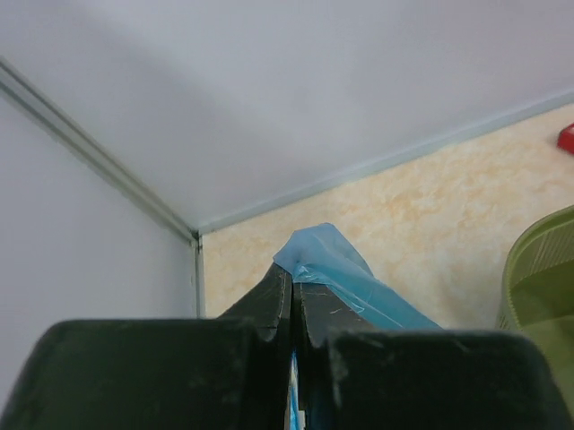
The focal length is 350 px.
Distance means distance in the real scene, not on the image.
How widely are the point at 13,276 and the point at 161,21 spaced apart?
373 millimetres

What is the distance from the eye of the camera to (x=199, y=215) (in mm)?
804

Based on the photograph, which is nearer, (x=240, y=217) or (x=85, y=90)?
(x=85, y=90)

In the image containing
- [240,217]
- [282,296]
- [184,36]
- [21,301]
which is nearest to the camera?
[282,296]

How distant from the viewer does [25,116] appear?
1.641 feet

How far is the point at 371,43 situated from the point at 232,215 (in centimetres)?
45.8

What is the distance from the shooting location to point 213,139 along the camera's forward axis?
25.34 inches

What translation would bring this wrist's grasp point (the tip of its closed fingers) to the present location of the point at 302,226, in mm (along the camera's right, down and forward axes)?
(22, 3, 580)

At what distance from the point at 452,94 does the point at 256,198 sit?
1.466 feet

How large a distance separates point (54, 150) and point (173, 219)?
28.4 centimetres

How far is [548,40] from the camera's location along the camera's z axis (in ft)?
1.958

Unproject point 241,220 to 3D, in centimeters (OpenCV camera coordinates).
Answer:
(-11.2, 1.2, 79.2)

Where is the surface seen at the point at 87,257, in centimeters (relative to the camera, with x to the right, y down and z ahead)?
(-30.9, 6.4, 52.7)

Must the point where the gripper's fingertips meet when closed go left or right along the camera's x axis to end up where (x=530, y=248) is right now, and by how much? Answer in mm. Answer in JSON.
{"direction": "right", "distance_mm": 209}

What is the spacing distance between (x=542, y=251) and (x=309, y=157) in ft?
1.542

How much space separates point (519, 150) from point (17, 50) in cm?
82.9

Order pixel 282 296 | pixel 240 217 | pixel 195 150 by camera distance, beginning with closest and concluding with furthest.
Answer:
1. pixel 282 296
2. pixel 195 150
3. pixel 240 217

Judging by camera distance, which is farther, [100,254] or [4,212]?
[100,254]

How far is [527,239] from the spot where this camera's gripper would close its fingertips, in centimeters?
24.6

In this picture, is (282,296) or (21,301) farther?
(21,301)

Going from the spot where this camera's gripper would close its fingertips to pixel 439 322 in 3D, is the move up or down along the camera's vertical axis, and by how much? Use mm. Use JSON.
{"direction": "down", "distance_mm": 150}

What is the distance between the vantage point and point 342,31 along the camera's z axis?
1.721ft

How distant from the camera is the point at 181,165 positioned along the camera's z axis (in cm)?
67.9

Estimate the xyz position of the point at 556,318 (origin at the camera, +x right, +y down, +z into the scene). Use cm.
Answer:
(38.0, 14.8, 49.6)

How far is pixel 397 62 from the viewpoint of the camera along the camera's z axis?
1.909 ft

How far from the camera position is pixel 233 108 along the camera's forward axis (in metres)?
0.600

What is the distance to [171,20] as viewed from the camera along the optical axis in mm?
471
